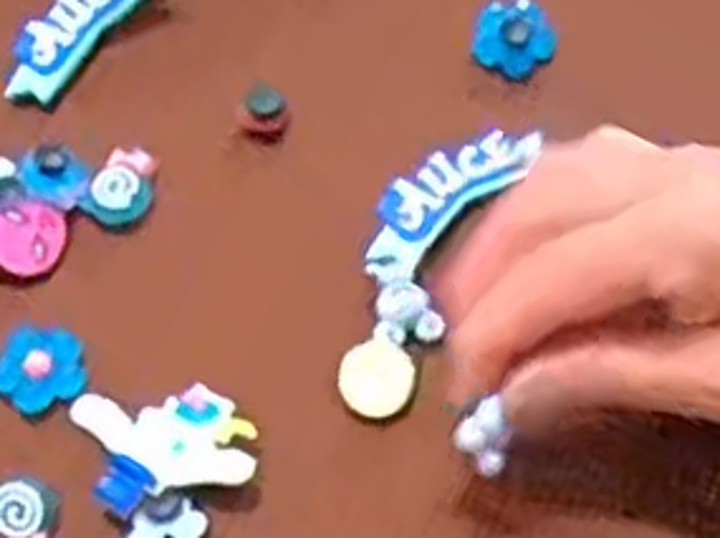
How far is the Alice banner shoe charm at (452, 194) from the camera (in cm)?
44.5
